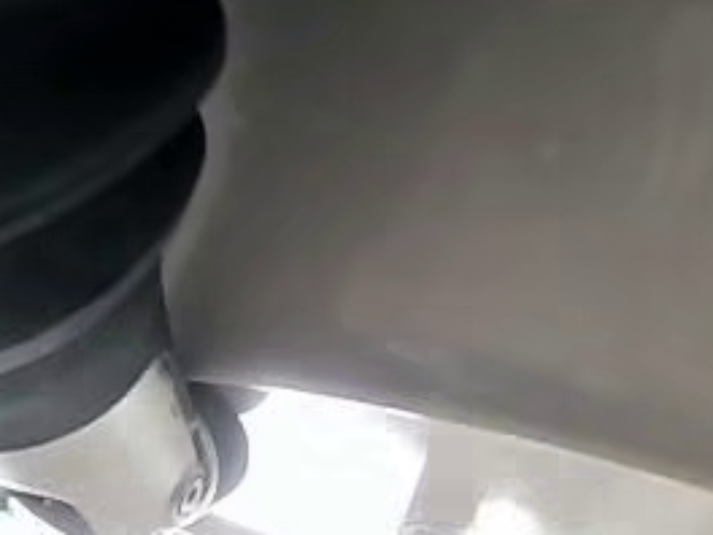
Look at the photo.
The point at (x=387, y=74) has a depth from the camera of 7 centimeters.
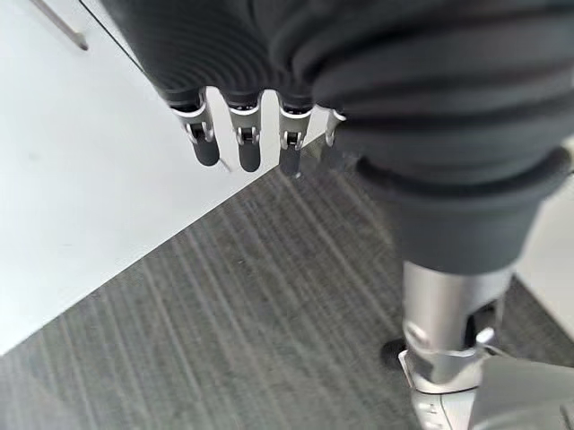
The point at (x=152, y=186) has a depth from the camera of 63 centimeters.
